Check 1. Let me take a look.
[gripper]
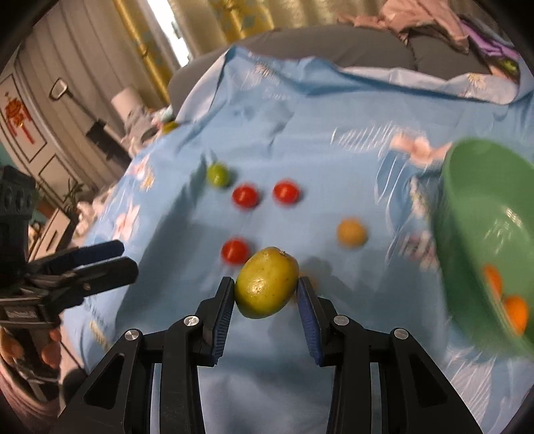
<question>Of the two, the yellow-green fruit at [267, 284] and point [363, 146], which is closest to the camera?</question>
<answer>The yellow-green fruit at [267, 284]</answer>
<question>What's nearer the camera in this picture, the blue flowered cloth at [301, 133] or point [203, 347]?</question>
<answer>Point [203, 347]</answer>
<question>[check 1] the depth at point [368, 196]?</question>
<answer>0.203 m</answer>
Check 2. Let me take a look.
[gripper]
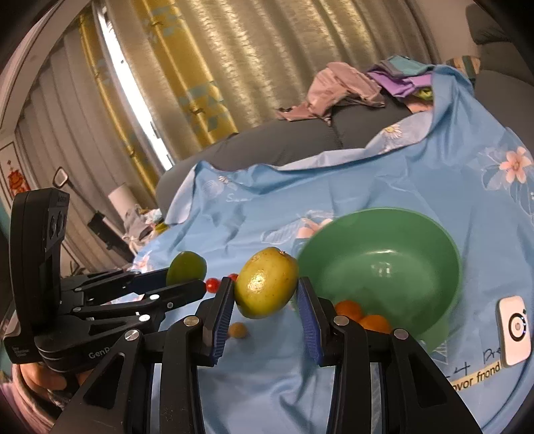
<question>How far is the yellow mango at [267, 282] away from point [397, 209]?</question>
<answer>0.238 m</answer>
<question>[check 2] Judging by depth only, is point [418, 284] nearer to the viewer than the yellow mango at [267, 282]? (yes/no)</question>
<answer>No</answer>
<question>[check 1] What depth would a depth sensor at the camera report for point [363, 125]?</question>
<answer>0.279 m</answer>
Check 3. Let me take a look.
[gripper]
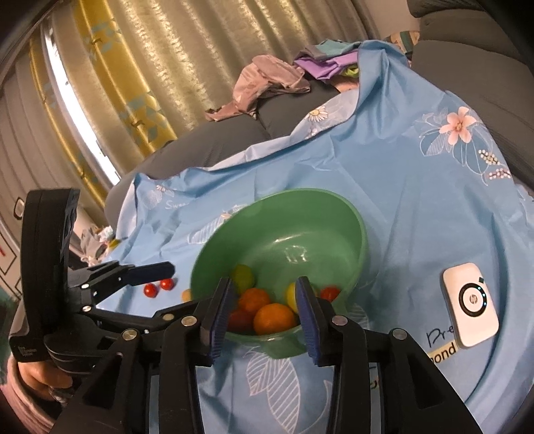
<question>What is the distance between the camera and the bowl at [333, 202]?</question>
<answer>0.238 m</answer>
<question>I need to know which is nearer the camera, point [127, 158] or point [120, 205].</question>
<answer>Point [120, 205]</answer>
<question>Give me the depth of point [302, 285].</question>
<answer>0.108 m</answer>
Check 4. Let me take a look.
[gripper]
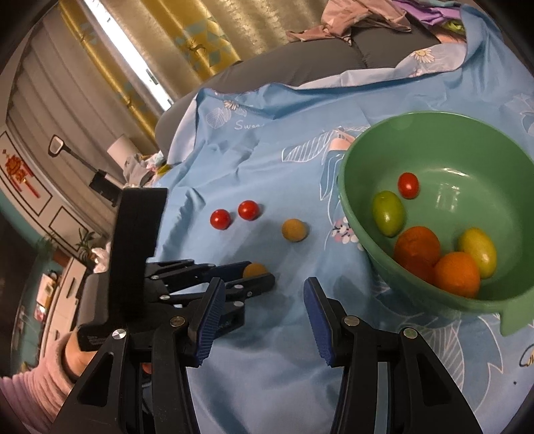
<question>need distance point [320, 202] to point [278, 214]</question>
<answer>0.057 m</answer>
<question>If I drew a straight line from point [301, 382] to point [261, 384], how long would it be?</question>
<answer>0.035 m</answer>
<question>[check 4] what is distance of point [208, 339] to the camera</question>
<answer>0.074 m</answer>
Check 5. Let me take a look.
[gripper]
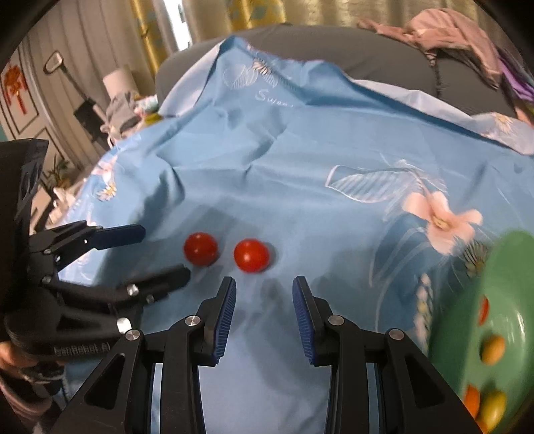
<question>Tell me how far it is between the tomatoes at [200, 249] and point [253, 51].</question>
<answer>0.421 m</answer>
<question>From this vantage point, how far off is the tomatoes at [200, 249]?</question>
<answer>0.169 m</answer>
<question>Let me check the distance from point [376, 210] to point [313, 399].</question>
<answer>0.169 m</answer>
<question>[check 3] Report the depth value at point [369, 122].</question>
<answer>0.468 m</answer>
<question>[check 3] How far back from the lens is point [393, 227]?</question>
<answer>0.255 m</answer>
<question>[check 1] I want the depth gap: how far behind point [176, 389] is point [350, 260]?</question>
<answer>0.126 m</answer>
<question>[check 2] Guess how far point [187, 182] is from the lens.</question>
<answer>0.710 m</answer>
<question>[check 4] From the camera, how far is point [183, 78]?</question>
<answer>0.818 m</answer>
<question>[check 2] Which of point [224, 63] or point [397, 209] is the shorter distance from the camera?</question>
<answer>Point [397, 209]</answer>
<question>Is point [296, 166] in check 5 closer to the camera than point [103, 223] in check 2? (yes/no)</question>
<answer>Yes</answer>
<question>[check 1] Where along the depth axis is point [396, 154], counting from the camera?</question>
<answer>0.185 m</answer>
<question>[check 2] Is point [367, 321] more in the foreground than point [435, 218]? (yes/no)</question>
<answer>Yes</answer>
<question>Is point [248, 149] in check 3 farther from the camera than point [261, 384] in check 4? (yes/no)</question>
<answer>Yes</answer>
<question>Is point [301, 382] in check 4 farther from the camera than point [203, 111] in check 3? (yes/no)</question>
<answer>No</answer>
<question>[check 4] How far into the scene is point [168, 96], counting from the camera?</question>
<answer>0.893 m</answer>
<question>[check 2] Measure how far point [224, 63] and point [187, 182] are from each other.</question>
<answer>0.695 m</answer>
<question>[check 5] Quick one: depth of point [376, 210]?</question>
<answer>0.175 m</answer>
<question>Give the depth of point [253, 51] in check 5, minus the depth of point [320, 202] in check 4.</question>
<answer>0.067 m</answer>
